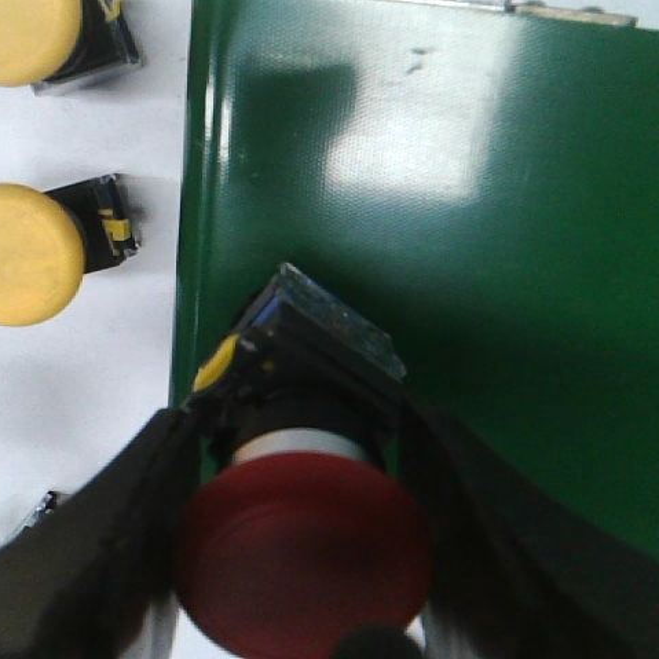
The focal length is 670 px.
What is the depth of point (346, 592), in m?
0.10
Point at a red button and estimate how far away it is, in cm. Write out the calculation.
Location: (303, 548)
Endpoints: (178, 555), (431, 555)
Span in pixels = 431 - 178 = 253 px
Actual span: about 3.7 cm
Distance = focal length * actual span / span in pixels = 670 * 3.7 / 253 = 9.8 cm
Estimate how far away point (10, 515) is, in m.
0.28
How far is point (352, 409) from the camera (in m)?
0.13
